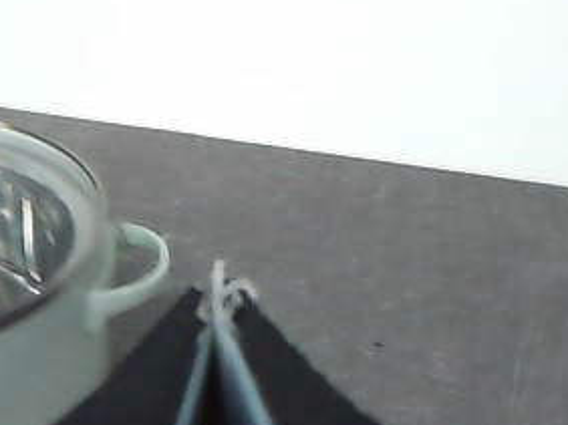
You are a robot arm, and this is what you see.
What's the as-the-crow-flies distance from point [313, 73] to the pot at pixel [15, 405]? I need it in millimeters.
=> about 491 millimetres
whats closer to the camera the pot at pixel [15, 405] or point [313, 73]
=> the pot at pixel [15, 405]
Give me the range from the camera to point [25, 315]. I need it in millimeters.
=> about 409 millimetres
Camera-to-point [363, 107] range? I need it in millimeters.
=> about 849 millimetres
